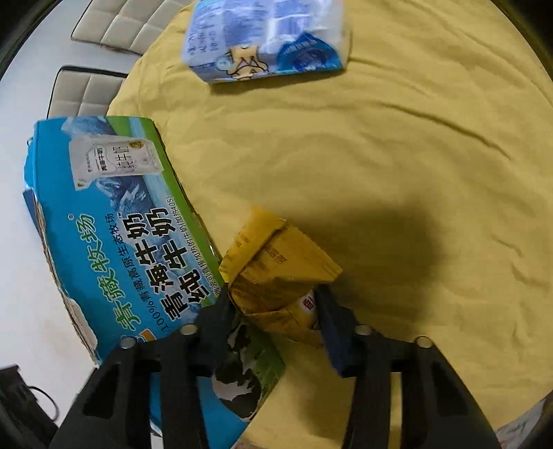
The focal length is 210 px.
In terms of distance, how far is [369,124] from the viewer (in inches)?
3.63

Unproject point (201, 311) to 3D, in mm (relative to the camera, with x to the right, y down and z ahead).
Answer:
(-34, 36, 90)

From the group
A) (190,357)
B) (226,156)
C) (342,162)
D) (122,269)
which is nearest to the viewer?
(190,357)

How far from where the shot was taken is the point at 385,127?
0.09 m

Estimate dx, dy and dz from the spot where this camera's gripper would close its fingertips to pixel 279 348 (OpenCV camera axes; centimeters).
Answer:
(0.2, 5.5, 2.4)

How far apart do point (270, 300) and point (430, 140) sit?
11.7cm

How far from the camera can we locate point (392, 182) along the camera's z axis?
0.10m

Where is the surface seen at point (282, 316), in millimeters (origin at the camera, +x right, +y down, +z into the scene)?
(4, 41, 102)

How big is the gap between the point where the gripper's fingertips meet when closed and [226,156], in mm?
95

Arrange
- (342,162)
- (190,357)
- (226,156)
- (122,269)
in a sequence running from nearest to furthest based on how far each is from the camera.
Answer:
(190,357), (122,269), (342,162), (226,156)

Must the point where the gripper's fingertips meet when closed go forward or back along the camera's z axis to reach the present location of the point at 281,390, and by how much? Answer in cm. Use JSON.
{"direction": "forward", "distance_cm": 4.6}

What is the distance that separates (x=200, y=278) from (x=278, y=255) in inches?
2.22

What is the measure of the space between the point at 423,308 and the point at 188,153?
19.5 centimetres

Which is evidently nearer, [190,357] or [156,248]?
[190,357]

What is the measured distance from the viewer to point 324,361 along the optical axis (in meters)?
0.14

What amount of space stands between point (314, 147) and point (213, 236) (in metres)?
0.09

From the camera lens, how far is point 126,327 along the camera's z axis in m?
0.07

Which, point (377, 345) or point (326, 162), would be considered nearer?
point (377, 345)

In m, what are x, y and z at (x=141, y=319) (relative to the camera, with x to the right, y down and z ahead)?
(-0.064, 0.041, 0.082)

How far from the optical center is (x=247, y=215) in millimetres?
139

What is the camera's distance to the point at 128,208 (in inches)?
3.93

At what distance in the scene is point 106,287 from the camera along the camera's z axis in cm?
7.4

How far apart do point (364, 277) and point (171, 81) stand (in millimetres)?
209

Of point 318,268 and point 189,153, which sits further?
point 189,153

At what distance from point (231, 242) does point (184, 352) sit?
0.09m

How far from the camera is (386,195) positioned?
9.9cm

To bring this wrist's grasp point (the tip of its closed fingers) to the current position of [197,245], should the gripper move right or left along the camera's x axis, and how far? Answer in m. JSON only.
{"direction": "left", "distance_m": 0.051}
